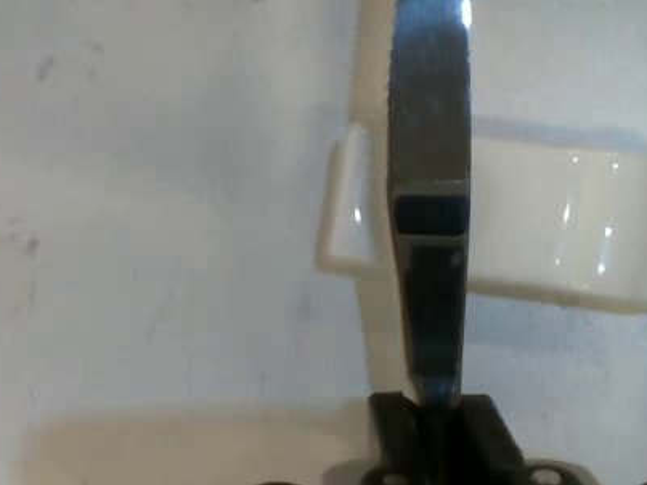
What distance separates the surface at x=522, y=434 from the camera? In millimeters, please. About 219 mm.
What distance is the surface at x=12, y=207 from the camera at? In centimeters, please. 23.3 cm from the camera.
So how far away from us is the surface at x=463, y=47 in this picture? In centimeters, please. I'd estimate 16.5 cm.
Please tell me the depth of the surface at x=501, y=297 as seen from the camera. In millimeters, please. Depth: 220 mm.
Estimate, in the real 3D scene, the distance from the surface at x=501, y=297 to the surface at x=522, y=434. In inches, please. Around 1.2 in, point to point.
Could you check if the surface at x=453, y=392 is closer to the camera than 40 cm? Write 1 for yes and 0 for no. 1
